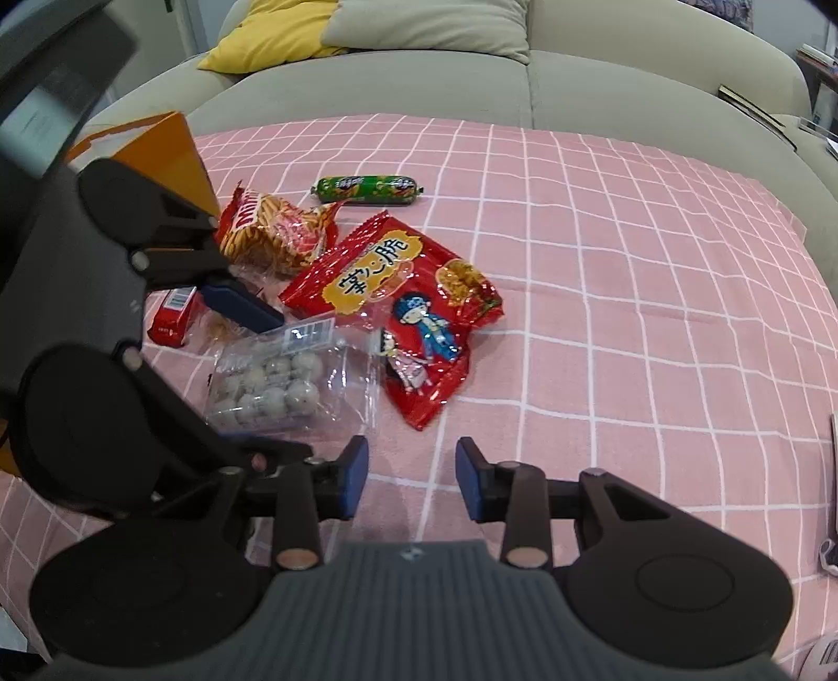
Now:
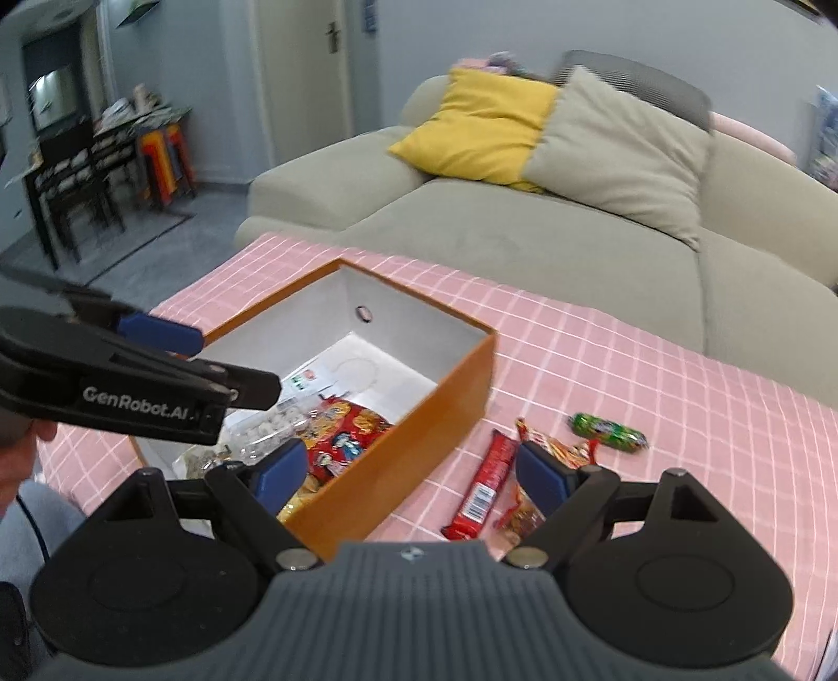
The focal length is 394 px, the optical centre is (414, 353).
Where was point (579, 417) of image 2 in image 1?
[321, 182]
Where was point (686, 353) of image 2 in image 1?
[499, 127]
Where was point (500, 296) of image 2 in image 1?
[268, 130]
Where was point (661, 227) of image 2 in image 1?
[478, 48]
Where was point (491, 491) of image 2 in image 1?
hidden
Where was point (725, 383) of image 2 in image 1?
[554, 139]
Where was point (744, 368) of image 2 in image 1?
[586, 132]
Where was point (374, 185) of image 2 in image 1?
[181, 99]
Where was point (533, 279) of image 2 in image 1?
[313, 109]
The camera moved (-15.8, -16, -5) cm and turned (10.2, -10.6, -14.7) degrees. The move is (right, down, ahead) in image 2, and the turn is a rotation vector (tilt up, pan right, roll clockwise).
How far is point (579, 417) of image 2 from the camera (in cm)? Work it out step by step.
Same point in image 1: (321, 182)
Lens distortion: too large to triangulate
Depth by eye ~ 37.5 cm
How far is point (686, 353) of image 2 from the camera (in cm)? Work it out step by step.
Same point in image 1: (499, 127)
Lens distortion: too large to triangulate
Depth by eye ~ 47.4 cm
